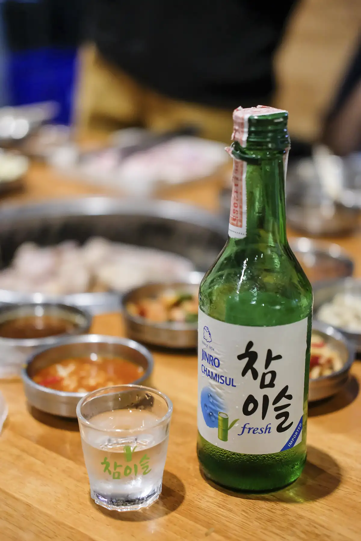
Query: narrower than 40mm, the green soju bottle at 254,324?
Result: No.
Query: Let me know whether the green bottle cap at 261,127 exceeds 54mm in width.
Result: No.
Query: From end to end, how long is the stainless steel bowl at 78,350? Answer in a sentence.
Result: It measures roughly 84mm.
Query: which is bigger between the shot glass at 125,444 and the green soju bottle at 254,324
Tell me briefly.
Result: The green soju bottle.
